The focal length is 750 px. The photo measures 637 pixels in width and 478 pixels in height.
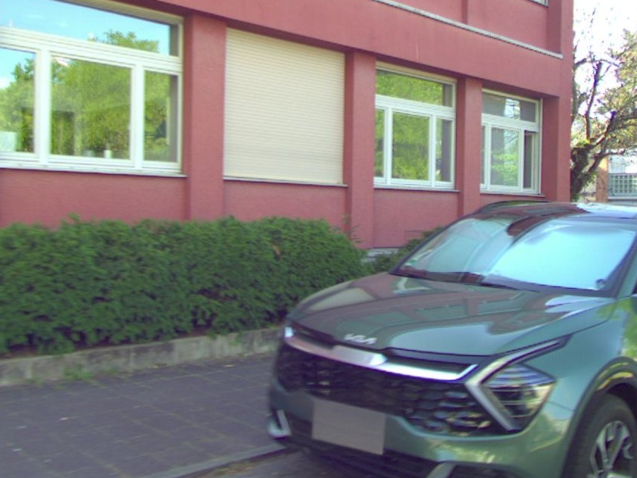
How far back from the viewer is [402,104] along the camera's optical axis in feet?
40.7

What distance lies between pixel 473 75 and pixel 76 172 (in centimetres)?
793

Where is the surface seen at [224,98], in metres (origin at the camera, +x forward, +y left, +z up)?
(9.40, 1.20, 1.70)

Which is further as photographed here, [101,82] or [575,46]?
[575,46]

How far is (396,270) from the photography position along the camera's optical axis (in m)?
5.01

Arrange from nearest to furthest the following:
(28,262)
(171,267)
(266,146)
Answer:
(28,262) < (171,267) < (266,146)

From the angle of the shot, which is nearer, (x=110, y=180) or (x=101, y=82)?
(x=110, y=180)

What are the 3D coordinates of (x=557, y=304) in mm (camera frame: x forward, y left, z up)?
(3858, -1162, -306)

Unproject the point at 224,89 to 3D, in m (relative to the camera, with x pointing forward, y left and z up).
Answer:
(9.39, 1.20, 1.81)

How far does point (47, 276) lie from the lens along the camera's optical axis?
5919 mm

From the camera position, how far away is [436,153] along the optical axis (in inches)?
517

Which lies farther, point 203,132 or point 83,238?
point 203,132

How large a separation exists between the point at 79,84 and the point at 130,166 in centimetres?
311

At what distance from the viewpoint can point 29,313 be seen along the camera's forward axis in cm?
585

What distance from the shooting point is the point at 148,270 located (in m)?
6.63

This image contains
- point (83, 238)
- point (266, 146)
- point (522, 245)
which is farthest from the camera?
point (266, 146)

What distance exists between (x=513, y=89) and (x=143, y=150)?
8.59 m

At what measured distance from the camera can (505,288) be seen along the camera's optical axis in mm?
4125

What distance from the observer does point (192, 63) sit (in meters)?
9.04

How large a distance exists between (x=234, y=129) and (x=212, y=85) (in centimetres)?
74

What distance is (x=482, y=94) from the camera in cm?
1371

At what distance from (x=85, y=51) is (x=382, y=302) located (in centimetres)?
560

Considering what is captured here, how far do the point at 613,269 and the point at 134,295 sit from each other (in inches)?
156
